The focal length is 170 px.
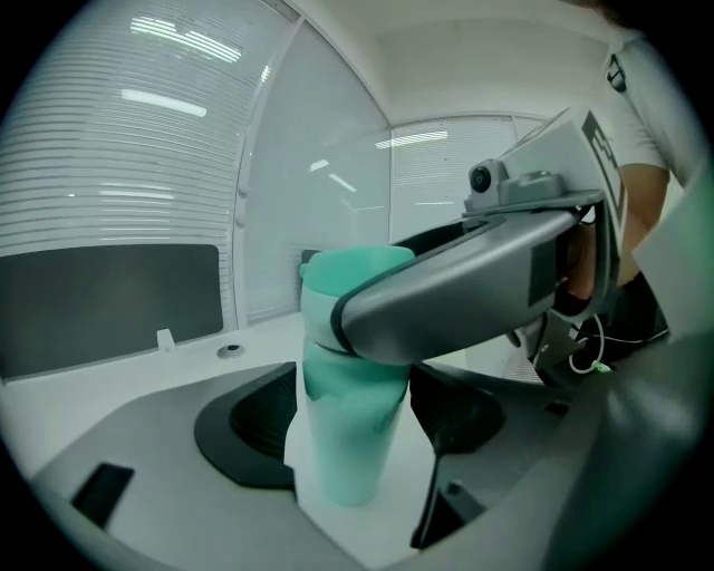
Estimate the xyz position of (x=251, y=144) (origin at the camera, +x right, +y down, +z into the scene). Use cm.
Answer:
(-34.0, -45.0, 40.2)

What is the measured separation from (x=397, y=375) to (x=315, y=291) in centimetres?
5.5

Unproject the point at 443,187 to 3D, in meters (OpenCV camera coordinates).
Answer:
(0.726, -0.793, 1.209)

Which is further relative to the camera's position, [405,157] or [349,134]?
[405,157]

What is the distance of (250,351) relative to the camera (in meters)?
0.350

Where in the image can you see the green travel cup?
[340, 474]

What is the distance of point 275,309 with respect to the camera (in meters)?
0.580

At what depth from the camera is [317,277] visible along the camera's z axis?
0.273 feet

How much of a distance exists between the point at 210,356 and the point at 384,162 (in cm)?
167.8

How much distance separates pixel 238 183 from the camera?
400mm

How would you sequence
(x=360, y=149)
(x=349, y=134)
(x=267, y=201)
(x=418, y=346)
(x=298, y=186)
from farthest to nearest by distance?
(x=360, y=149) → (x=349, y=134) → (x=298, y=186) → (x=267, y=201) → (x=418, y=346)

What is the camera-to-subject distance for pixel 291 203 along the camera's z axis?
0.591 meters

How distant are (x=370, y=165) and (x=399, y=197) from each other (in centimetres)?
43.8

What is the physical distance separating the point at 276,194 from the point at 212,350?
52.6 centimetres

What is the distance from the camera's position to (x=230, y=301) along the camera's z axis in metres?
0.432

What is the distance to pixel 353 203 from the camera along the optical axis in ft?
3.115

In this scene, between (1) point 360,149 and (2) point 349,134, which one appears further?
(1) point 360,149

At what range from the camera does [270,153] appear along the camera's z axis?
0.470m
